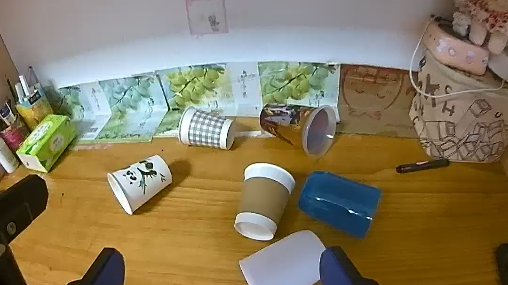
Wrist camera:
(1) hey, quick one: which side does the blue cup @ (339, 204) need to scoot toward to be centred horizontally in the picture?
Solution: left
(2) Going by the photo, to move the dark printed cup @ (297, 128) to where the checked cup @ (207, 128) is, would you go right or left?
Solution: left
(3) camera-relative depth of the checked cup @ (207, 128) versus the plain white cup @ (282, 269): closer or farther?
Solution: farther
